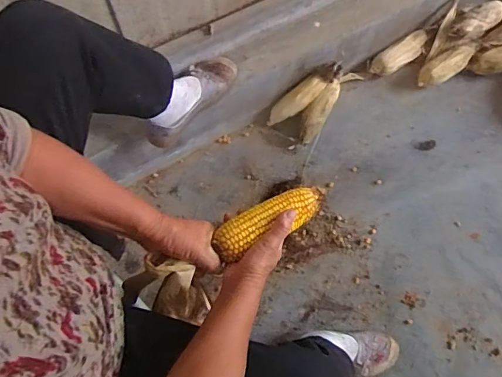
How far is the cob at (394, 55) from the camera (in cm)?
112.7
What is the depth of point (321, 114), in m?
1.042
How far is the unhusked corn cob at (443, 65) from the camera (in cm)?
110.9
